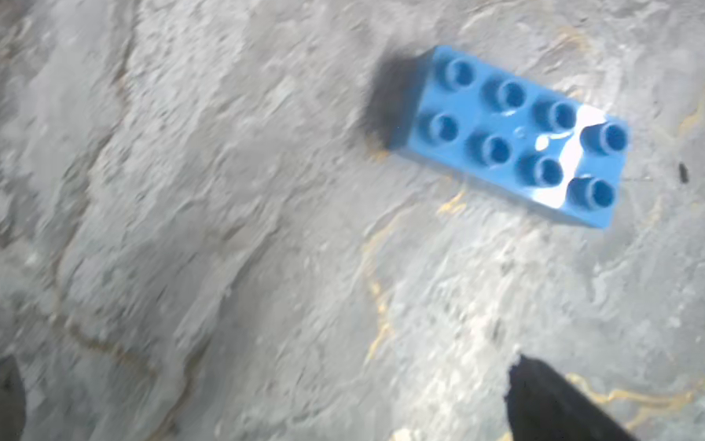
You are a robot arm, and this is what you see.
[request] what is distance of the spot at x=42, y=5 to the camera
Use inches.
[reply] ~5.6 inches.
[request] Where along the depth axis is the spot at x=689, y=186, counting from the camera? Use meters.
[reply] ~0.200 meters.
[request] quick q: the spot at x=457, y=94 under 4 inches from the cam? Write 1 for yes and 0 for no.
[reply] 0
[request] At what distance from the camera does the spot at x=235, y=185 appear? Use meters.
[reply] ~0.162 meters.
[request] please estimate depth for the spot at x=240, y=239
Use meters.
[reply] ~0.163 meters.
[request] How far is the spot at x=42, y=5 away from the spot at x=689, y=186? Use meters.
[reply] ~0.220 meters.
